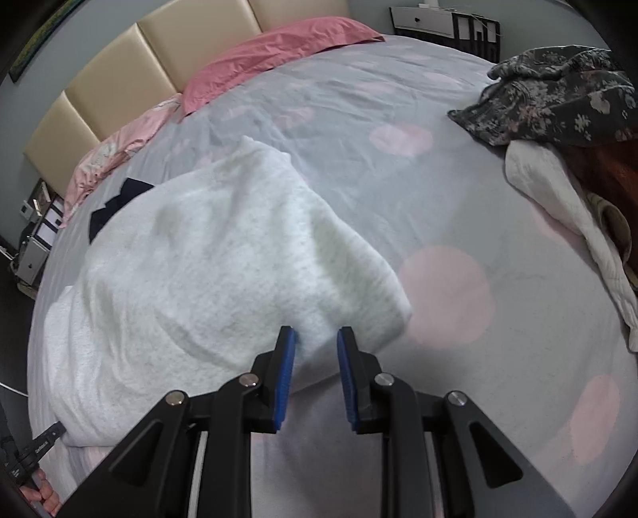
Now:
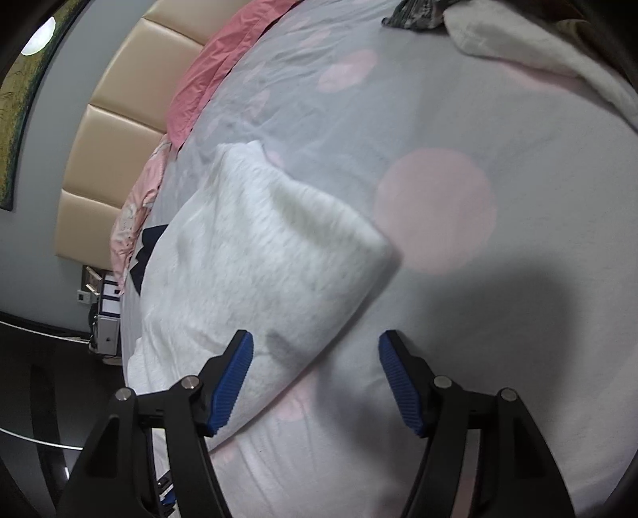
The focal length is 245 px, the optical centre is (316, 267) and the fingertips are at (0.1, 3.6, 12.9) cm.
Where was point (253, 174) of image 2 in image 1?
[298, 191]
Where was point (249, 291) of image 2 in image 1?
[266, 307]
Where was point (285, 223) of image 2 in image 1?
[323, 258]
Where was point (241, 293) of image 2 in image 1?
[255, 306]
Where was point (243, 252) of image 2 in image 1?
[272, 265]
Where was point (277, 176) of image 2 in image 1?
[323, 207]
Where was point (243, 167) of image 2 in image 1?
[288, 179]
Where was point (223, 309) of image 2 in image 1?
[223, 314]
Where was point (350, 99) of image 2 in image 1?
[399, 168]
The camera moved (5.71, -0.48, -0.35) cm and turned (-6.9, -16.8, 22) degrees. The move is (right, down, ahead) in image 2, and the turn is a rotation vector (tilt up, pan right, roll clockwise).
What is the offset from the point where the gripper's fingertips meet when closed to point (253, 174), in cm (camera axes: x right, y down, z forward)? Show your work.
Same point in image 1: (298, 191)
Lens distortion: small
With the camera's turn undone = (298, 191) rotated by (6.9, 16.8, -22) degrees = (335, 156)
Parallax in x = 335 - 253 = 82 px
Pixels from centre = 335 - 316 = 19 px
Depth = (focal length · move right - pixels from centre · move ahead) / parallax = (245 · 5.71 - 19 · (-0.35)) / 82 = (1398.95 - (-6.65)) / 82 = 1405.6 / 82 = 17.1 cm
Right of the camera ≈ -4.7 cm
Down from the camera ≈ -7.1 cm
Offset = (right, down, depth) - fingertips = (-4.7, -7.1, 17.1) - (0.1, 3.6, 12.9) = (-4.8, -10.7, 4.2) cm
Between the fingers? no
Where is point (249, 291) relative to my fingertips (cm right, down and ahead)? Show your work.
Same point in image 1: (266, 307)
Lens distortion: small
With the camera's turn undone = (266, 307) rotated by (6.9, 16.8, -22) degrees = (350, 279)
Parallax in x = 350 - 249 = 101 px
Pixels from centre = 350 - 316 = 34 px
Depth = (focal length · move right - pixels from centre · move ahead) / parallax = (245 · 5.71 - 34 · (-0.35)) / 101 = (1398.95 - (-11.9)) / 101 = 1410.85 / 101 = 14.0 cm
Right of the camera = (x - centre x) · depth / focal length = (249 - 316) · 14.0 / 245 = -3.8 cm
Down from the camera = (y - centre y) · depth / focal length = (291 - 267) · 14.0 / 245 = 1.4 cm
Offset = (right, down, depth) - fingertips = (-3.8, 1.4, 14.0) - (0.1, 3.6, 12.9) = (-3.9, -2.2, 1.1) cm
Between the fingers? no
